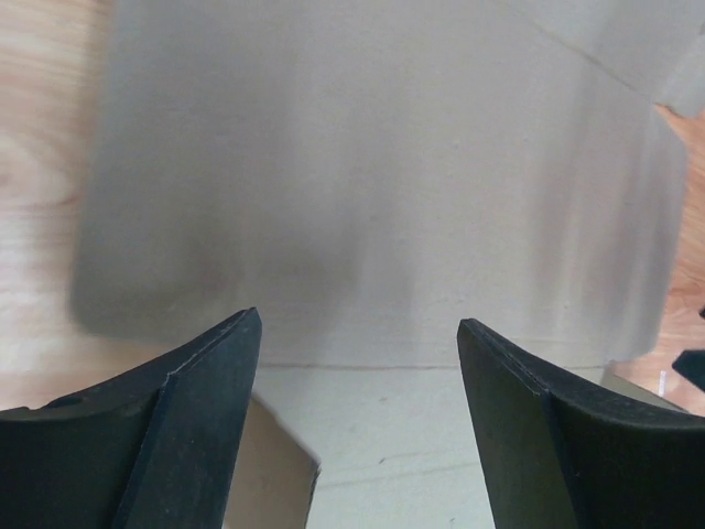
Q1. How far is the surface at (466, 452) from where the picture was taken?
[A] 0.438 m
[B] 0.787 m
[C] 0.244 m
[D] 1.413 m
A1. C

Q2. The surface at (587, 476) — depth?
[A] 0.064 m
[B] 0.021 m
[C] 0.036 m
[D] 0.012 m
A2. A

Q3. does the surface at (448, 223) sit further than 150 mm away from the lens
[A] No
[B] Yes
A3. B

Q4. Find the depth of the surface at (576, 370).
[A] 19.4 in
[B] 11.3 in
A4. B

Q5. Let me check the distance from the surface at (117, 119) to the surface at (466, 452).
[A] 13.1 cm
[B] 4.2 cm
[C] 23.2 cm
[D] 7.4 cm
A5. C

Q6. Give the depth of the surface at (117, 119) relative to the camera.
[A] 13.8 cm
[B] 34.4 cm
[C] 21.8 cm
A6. A

